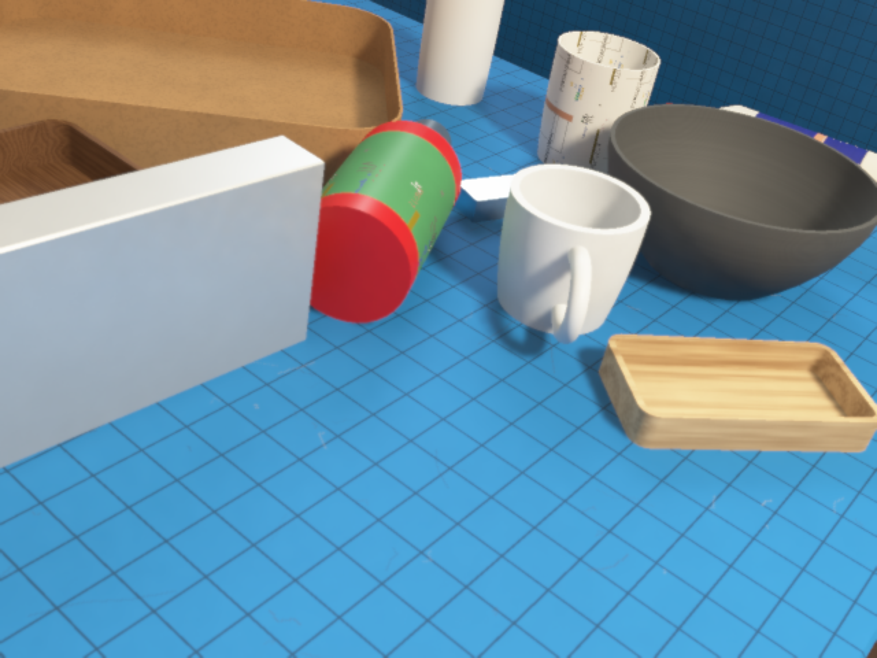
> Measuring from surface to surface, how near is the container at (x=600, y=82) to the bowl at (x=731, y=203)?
25 mm
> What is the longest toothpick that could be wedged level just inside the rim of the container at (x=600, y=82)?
67 mm
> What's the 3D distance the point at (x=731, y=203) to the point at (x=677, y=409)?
222 mm
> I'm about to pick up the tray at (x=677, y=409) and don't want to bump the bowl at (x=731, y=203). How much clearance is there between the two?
41 mm
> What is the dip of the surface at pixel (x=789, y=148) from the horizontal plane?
79°
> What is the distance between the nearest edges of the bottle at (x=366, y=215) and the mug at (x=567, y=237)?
32 mm
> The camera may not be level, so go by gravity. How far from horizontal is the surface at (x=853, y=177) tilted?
83°
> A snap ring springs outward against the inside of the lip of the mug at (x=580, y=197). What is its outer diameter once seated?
64 mm
